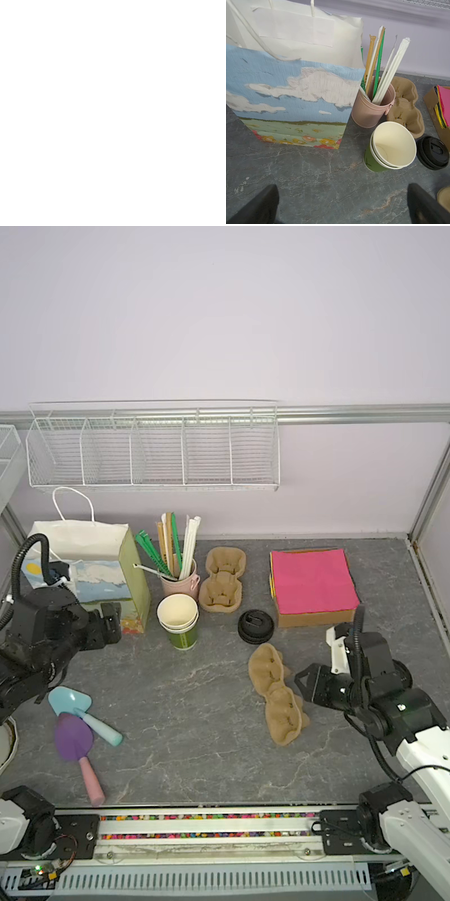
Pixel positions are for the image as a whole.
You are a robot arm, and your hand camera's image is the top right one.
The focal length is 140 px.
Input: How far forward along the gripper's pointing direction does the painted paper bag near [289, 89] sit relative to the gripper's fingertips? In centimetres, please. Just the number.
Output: 12.1
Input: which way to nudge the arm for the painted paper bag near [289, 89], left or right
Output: left
